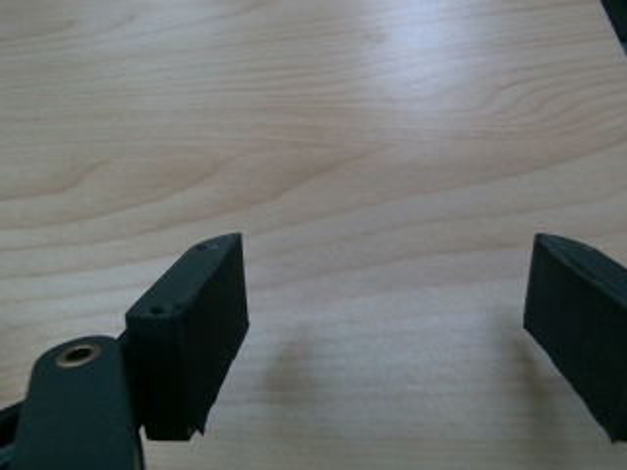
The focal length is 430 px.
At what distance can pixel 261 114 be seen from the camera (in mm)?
167

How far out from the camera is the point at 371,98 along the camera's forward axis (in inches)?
6.35

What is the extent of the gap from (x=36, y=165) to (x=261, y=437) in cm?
14.0

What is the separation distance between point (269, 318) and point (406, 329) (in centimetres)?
3.9

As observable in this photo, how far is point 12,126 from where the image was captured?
0.191 meters

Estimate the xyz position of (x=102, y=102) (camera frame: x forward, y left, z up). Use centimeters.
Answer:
(18.9, 8.9, 5.6)

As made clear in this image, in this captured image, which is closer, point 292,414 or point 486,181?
point 292,414

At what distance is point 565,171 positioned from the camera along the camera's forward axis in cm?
12.9

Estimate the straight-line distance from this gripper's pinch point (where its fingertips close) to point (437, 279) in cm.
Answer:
2.0

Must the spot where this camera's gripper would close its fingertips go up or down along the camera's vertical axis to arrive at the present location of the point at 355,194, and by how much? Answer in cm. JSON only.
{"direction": "up", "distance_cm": 2.0}

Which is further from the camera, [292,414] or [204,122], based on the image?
[204,122]

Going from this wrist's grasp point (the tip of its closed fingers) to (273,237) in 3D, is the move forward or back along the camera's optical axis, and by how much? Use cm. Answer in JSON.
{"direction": "forward", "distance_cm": 2.6}

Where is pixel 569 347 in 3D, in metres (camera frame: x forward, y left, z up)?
(0.076, -0.048, -0.021)

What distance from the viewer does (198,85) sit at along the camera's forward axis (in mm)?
183

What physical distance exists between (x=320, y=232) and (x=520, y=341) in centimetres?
6.5

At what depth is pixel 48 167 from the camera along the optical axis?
17.4cm

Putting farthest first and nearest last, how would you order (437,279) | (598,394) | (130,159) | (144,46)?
(144,46), (130,159), (437,279), (598,394)

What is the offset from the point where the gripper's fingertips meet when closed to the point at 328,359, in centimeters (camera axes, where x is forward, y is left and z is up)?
(0.3, 1.5, -2.7)

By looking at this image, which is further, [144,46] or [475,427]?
[144,46]

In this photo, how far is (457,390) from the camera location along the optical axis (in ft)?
0.340

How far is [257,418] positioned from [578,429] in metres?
0.078

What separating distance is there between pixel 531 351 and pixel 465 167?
2.44 inches

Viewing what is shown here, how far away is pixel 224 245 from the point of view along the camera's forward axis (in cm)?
9.1

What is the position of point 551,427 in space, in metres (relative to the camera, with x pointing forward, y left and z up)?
(0.095, -0.056, -0.046)

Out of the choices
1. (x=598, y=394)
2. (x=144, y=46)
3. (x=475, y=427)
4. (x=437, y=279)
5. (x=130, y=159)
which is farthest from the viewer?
(x=144, y=46)

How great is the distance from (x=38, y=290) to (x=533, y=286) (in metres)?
0.147

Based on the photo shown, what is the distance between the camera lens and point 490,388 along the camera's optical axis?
0.335 ft
